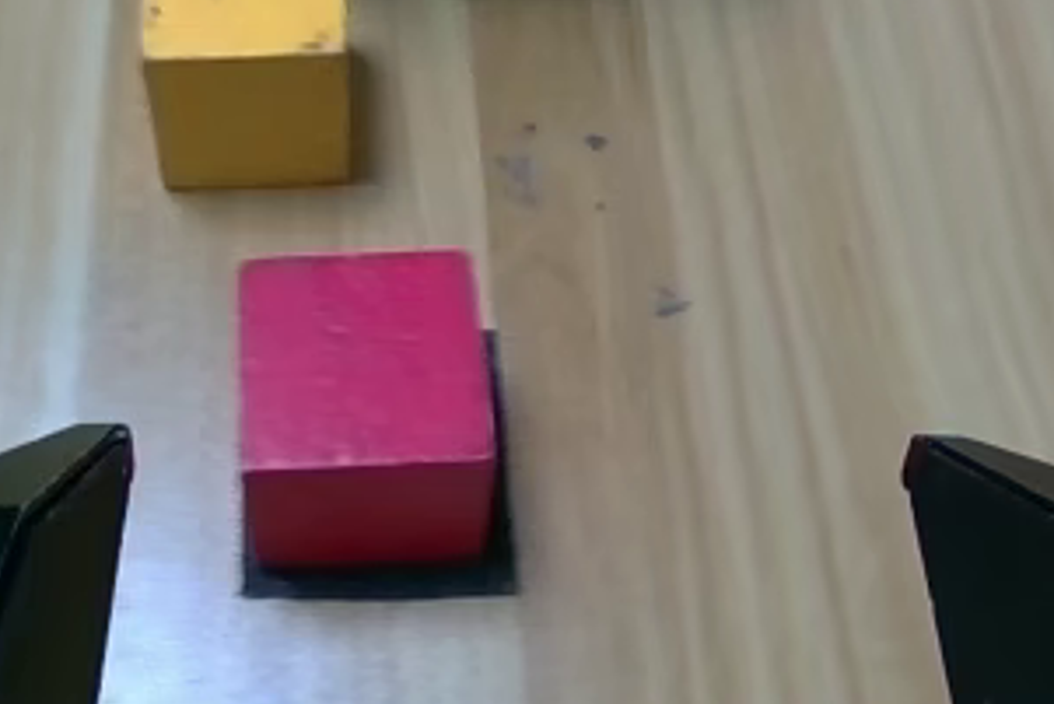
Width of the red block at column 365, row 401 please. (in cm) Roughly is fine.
Just about 4 cm.
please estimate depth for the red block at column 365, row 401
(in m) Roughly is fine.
Somewhere near 0.22 m.
